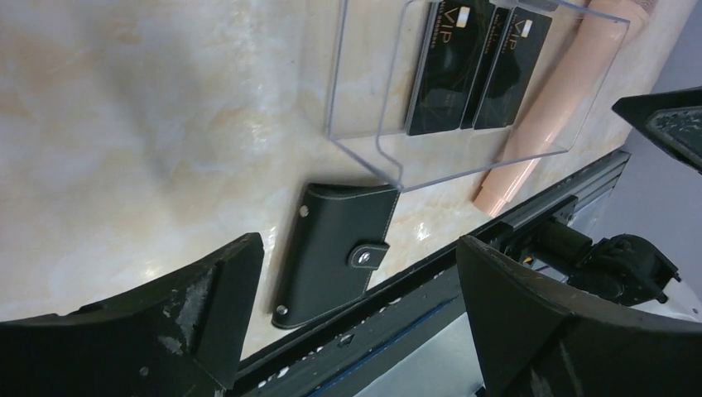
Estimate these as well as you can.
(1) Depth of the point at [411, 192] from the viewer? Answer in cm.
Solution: ~28.6 cm
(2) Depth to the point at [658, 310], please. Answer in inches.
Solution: ~15.7 in
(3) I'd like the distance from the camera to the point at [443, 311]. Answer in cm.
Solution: ~43.9 cm
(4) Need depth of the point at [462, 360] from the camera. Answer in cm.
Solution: ~60.6 cm
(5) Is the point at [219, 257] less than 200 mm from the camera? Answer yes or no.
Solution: yes
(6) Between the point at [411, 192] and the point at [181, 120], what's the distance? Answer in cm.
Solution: ~18.0 cm
